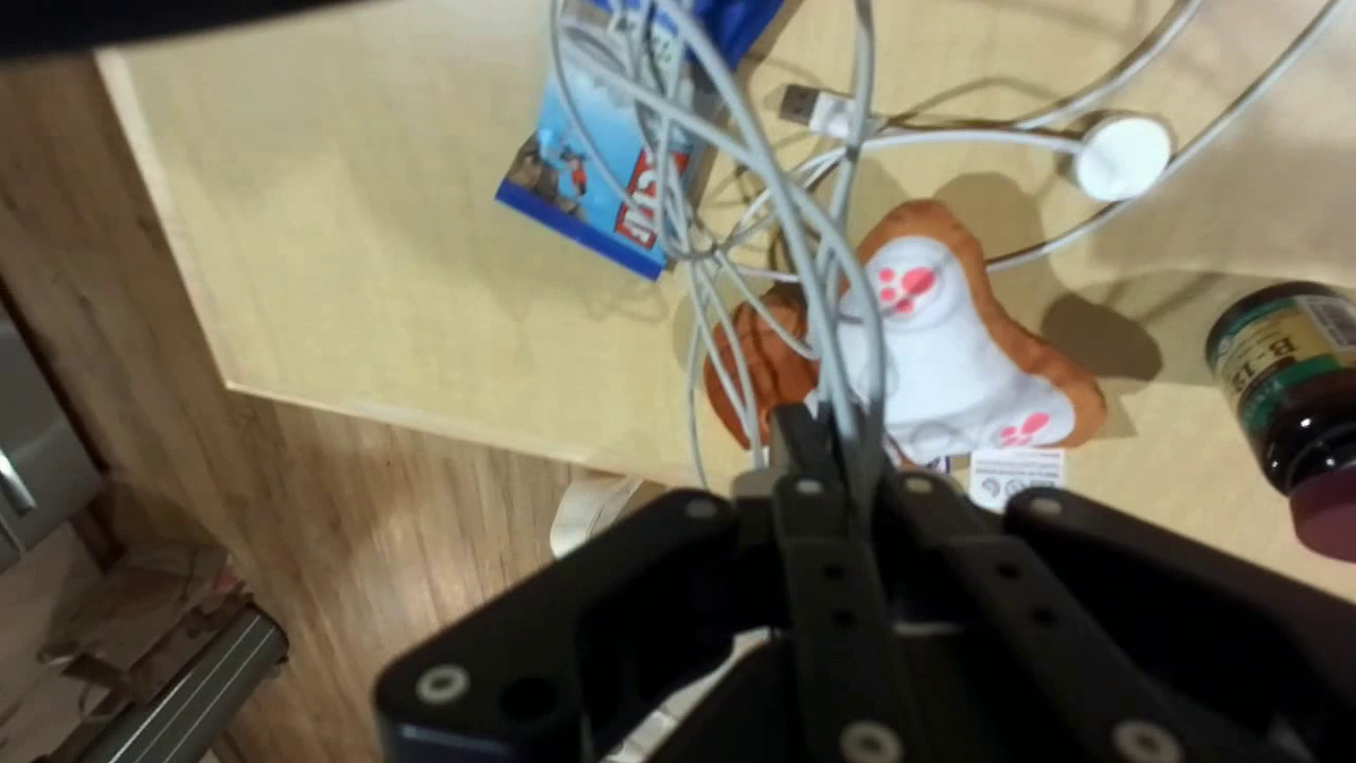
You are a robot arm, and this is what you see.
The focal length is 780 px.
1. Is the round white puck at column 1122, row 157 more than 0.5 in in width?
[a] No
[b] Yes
b
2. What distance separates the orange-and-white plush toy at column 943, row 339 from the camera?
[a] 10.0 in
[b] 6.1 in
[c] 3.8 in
a
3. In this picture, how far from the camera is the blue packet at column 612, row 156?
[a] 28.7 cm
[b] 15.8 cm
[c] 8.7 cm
a
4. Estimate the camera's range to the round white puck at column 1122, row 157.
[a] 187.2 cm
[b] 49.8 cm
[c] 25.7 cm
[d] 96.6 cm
c
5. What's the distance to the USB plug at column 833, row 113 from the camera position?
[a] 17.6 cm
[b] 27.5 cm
b
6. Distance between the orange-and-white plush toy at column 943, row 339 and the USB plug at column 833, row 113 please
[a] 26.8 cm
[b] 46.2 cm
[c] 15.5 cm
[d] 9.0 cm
d
